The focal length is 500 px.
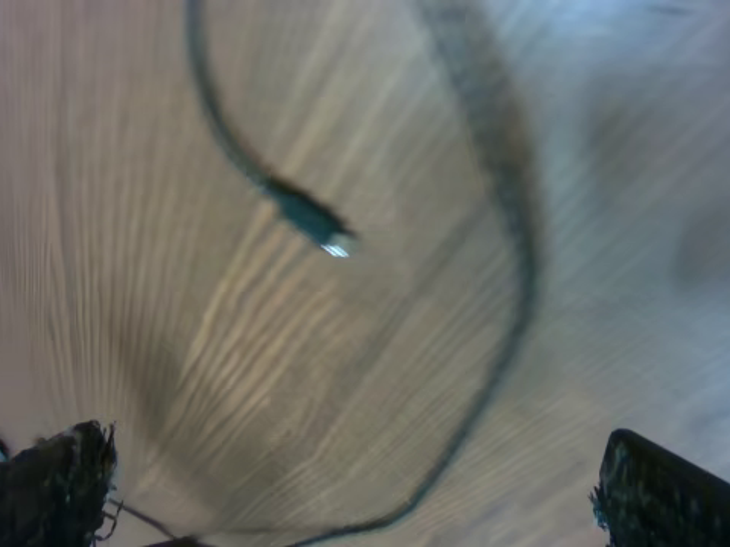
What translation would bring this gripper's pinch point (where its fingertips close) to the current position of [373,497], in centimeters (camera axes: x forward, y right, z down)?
(16.8, 0.5, 8.5)

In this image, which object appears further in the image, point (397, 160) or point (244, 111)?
point (244, 111)

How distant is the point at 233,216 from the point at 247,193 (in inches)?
0.62

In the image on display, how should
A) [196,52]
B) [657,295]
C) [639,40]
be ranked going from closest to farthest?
1. [639,40]
2. [657,295]
3. [196,52]

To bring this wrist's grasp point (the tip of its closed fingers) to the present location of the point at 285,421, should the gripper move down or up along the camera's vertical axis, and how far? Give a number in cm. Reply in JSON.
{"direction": "down", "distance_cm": 4.7}

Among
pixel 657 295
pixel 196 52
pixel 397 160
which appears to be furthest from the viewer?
pixel 196 52

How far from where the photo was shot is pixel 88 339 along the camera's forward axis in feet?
1.153

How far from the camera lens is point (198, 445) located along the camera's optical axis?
341 mm

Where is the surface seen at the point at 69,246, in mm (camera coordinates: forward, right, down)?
(304, -184, -17)

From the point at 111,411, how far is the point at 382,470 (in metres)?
0.255

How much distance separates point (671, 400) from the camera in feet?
0.506

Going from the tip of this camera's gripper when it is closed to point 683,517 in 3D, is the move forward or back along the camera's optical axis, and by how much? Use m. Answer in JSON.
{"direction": "back", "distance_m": 0.022}

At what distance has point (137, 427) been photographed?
1.248 ft

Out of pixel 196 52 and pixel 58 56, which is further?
pixel 58 56

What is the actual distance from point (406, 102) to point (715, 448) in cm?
14.6

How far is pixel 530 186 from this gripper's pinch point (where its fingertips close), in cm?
9.2

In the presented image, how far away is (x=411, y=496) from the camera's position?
245mm

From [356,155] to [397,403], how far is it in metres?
0.111

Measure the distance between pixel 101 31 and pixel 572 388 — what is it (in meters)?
0.233

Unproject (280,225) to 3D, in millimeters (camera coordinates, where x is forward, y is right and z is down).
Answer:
(204, -35, -20)

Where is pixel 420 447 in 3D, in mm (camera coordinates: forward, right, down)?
(225, 25, 79)

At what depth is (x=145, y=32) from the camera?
0.192 meters

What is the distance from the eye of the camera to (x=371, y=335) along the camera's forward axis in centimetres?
20.7

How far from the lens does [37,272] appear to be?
0.345 meters

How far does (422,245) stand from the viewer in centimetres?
17.4

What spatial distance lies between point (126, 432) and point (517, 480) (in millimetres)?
325

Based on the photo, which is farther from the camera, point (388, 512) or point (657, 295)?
point (388, 512)
